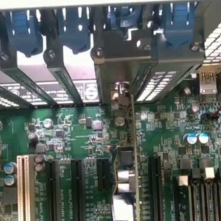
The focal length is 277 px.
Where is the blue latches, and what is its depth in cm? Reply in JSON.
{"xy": [22, 30], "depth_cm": 10.4}
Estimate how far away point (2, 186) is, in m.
0.221
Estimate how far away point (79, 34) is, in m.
0.106
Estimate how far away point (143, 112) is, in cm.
22.5
